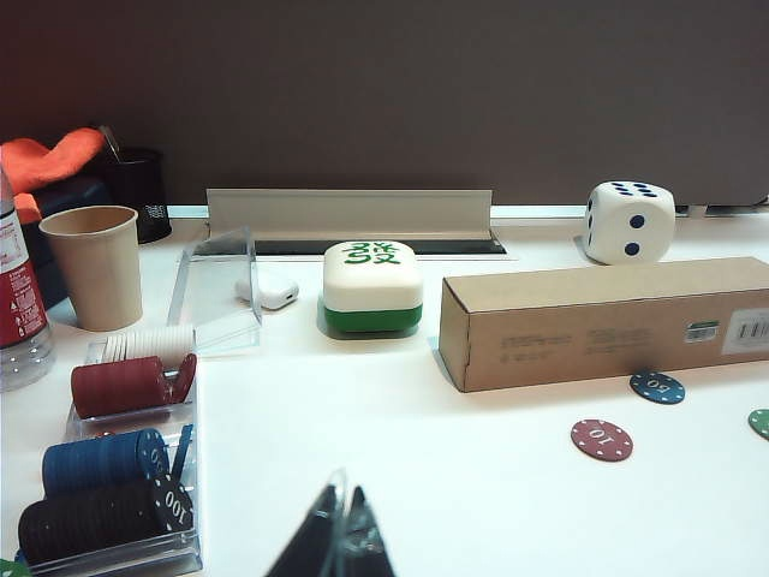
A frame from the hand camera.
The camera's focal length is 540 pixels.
Input: lateral offset of the paper cup from the gripper fingers?
Output: 23.7 cm left
Input: How far ahead along the tool axis is the long brown rectangular box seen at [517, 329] from the TCP?
Output: 26.6 cm
Input: In which direction and by how much should the end effector translate sideways to align with the blue chip seen at [657, 387]?
Output: 20.5 cm right
Input: What distance along the pointing axis separates the jaws from the blue chip seen at [657, 387]?
Output: 26.3 cm
